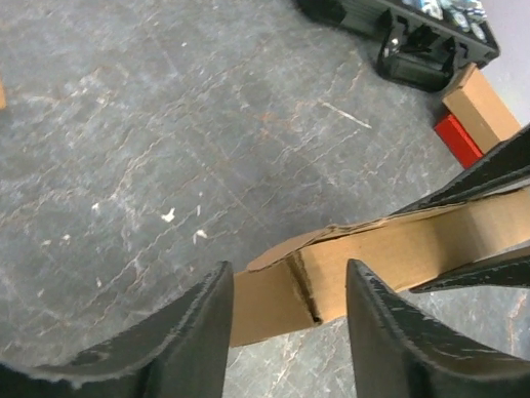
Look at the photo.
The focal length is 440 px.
Question: Along the approach direction, how far is the small cardboard box @ (473, 101) past the fingertips? (in millimeters) A rough figure will do.
Answer: 348

Question: How far ahead of the fingertips, along the approach axis, is the red block? (in millimeters) A rough figure will do.
Answer: 331

Question: Where's the small cardboard box @ (473, 101) relative to the claw, left or right?
Answer: right

Question: Where does the red block sit laterally compared with the fingertips? (in millimeters) A rough figure will do. Positive means right.
Answer: +198

